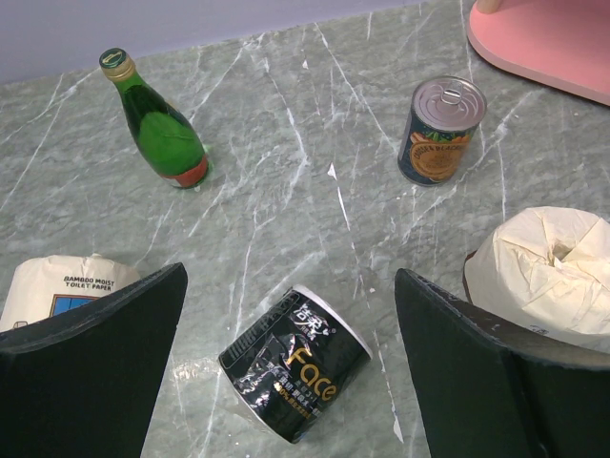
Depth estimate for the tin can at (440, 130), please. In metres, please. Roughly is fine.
Roughly 0.37 m.

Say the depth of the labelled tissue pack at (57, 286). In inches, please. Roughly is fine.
Roughly 13 in.

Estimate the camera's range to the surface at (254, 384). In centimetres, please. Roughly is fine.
Roughly 29 cm.

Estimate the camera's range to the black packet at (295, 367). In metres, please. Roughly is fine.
Roughly 0.30 m.

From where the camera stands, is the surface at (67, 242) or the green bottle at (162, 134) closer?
The green bottle at (162, 134).

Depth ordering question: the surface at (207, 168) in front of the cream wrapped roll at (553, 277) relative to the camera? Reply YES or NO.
NO.

